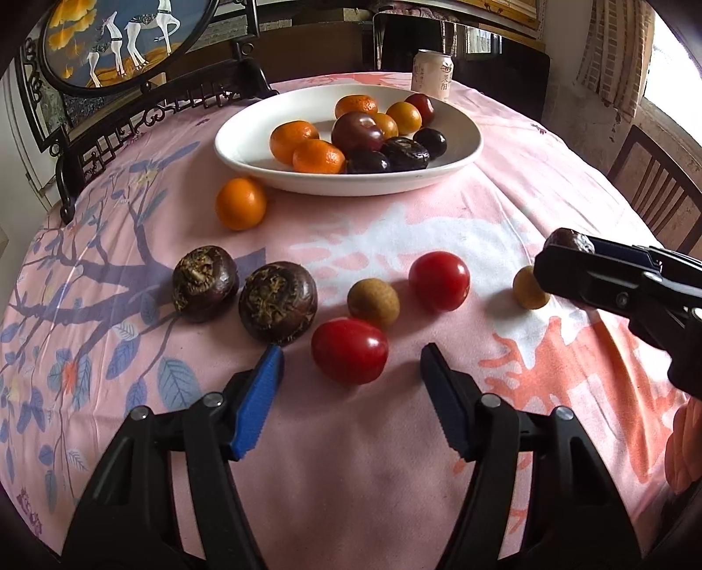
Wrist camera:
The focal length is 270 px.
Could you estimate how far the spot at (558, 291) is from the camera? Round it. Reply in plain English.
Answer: The spot at (558, 291) has a depth from the camera of 0.08 m.
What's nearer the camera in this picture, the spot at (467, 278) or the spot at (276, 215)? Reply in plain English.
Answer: Out of the spot at (467, 278) and the spot at (276, 215), closest to the camera is the spot at (467, 278).
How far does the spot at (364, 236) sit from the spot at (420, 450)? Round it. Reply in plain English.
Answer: The real-world distance between the spot at (420, 450) and the spot at (364, 236) is approximately 0.13 m.
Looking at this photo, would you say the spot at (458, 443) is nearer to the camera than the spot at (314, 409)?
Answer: yes
